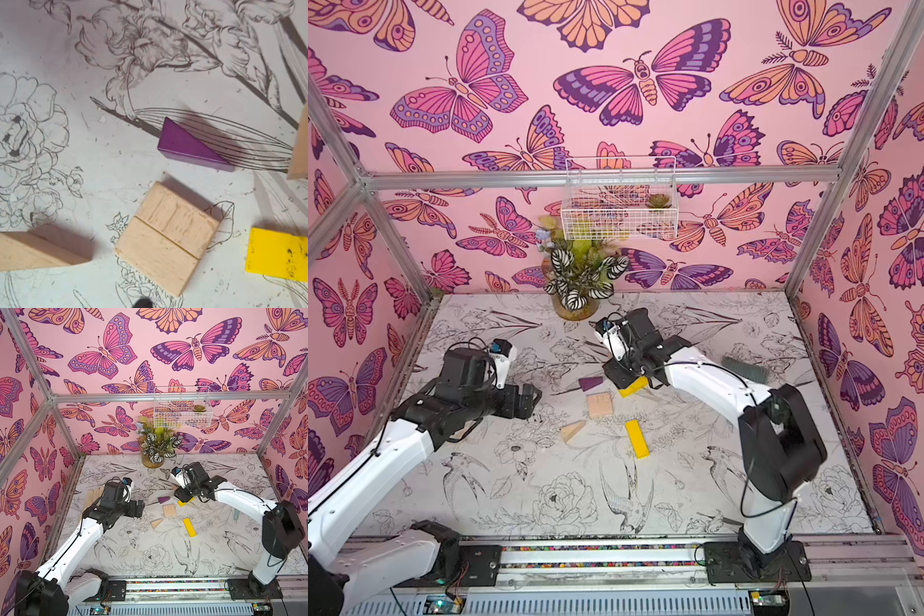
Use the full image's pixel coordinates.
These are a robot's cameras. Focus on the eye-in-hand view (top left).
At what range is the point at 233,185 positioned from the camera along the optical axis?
24.6 cm

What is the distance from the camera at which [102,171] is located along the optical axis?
0.919 feet

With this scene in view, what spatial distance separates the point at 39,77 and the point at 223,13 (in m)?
0.18

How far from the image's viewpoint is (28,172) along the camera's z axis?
0.976 feet

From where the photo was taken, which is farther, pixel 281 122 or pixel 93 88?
pixel 93 88

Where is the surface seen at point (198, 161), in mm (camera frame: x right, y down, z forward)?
(36, 6, 241)

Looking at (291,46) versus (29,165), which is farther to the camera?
(29,165)

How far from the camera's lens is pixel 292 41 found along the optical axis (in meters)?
0.26

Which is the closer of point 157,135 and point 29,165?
point 157,135

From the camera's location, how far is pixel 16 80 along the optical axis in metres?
0.32

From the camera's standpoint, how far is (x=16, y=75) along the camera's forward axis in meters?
0.32

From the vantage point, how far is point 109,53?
1.000 ft

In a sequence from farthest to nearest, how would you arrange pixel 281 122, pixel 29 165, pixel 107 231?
pixel 29 165 → pixel 107 231 → pixel 281 122

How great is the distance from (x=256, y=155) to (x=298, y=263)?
8.7 centimetres

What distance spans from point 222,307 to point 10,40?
29.6cm

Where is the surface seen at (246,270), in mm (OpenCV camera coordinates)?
(68, 80, 218)

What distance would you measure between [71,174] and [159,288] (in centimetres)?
11.5

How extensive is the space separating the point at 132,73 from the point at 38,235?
0.484ft

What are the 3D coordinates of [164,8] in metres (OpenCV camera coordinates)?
(0.012, -0.133, 0.301)

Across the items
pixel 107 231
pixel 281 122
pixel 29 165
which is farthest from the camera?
pixel 29 165

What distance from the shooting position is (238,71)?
26.7 centimetres

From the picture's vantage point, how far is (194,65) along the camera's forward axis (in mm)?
280
